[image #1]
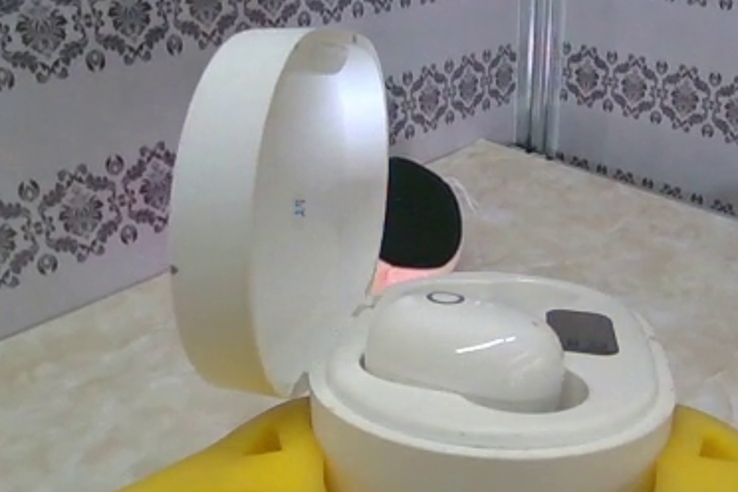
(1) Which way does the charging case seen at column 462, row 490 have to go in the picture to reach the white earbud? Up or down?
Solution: Up.
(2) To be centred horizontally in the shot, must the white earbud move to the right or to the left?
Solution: Left.
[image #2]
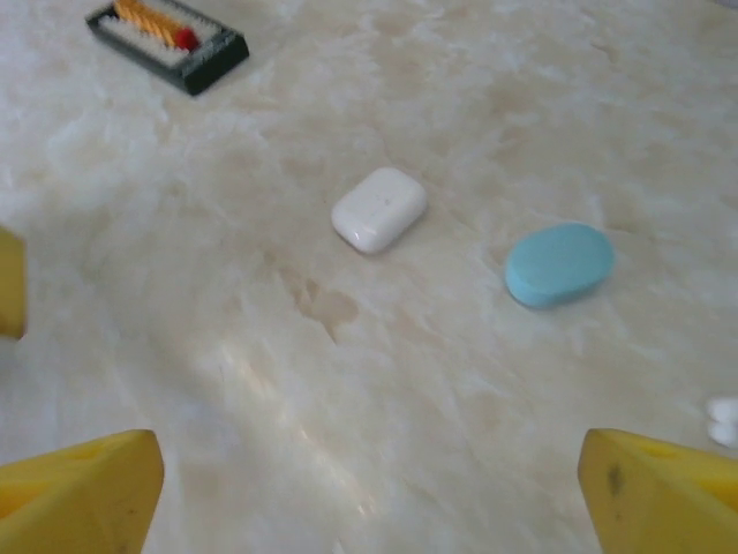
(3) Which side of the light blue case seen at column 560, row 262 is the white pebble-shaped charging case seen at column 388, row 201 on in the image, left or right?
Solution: Left.
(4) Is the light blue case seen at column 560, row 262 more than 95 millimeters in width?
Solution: No.
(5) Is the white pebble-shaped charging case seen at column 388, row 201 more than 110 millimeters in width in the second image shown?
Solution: No.
